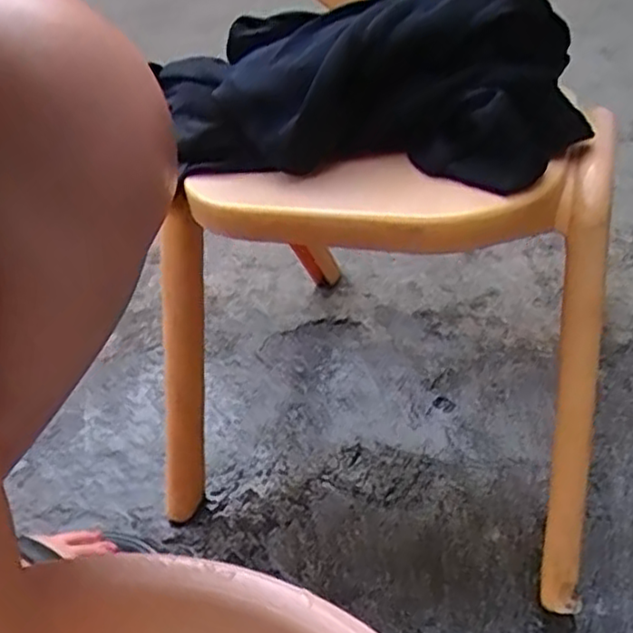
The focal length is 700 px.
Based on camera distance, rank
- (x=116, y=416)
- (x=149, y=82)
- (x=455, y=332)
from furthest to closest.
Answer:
(x=455, y=332)
(x=116, y=416)
(x=149, y=82)

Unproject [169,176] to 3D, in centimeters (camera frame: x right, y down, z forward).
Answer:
(-7.3, -6.9, 34.8)

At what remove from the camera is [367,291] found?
0.856 m

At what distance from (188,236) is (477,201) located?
23.6cm

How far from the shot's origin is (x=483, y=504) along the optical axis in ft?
2.001

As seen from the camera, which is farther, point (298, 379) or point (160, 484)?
point (298, 379)

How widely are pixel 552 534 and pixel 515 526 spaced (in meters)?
0.092

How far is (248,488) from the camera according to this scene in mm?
648

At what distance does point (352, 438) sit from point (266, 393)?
0.109m

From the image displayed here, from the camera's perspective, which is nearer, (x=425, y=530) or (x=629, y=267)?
(x=425, y=530)

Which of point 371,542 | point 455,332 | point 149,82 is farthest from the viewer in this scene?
point 455,332

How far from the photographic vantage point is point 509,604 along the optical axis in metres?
0.538

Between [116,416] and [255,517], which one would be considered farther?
[116,416]

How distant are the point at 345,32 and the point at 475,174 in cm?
12.0

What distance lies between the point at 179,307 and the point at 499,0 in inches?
12.70

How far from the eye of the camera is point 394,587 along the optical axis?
1.830 ft

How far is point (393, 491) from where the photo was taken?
634 mm

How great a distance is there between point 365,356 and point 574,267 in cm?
34.7

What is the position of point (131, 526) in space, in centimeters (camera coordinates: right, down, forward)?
(-16.3, 18.6, 61.7)

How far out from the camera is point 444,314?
0.803 m

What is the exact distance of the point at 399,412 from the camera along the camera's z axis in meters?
0.702

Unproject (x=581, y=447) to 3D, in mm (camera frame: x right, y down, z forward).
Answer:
(187, 93, 492)

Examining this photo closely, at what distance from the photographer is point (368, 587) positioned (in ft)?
1.843
